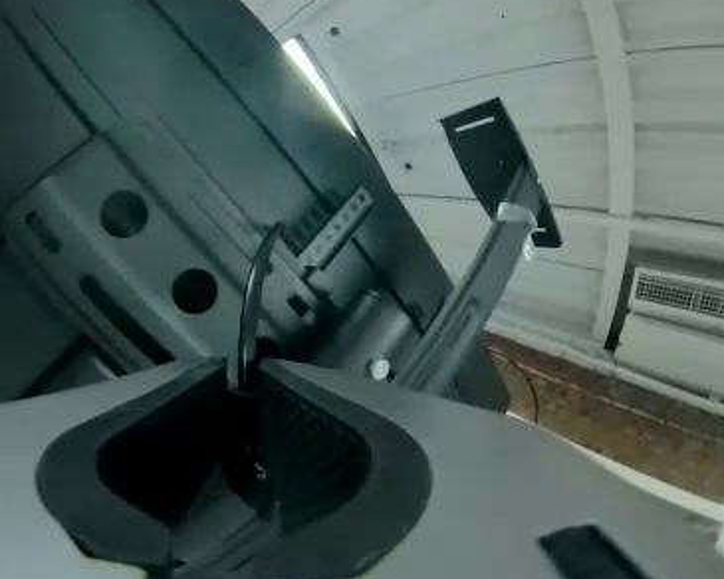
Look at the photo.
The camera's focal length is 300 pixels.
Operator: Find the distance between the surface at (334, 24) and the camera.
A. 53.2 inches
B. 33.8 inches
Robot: A.
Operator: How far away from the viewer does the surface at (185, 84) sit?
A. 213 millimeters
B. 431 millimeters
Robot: A.
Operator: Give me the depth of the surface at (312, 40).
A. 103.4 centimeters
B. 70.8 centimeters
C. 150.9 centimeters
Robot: C.
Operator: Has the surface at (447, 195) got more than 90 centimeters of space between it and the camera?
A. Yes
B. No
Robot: A.
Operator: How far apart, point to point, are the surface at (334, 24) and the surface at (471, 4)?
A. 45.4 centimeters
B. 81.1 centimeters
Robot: B.
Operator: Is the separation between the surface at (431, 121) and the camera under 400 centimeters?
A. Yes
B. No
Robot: A.
